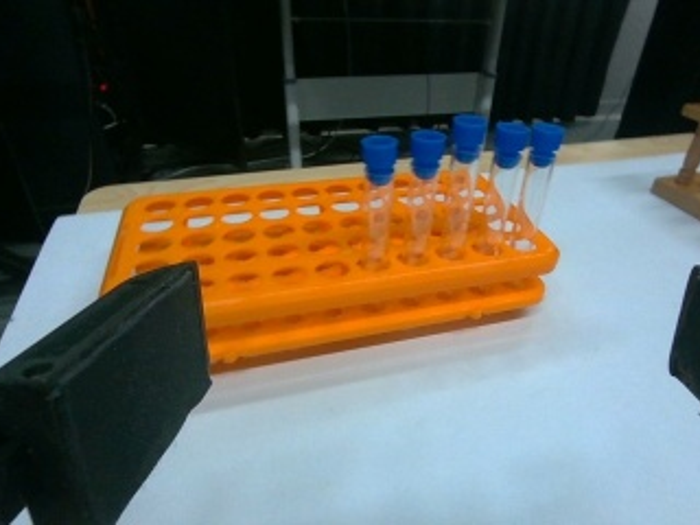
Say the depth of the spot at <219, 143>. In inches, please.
about 66.5 in
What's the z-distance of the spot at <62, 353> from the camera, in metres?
about 0.064 m
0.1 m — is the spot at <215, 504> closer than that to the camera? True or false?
false
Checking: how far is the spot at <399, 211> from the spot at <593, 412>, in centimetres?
about 16.1 cm
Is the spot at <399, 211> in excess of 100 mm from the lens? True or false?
true
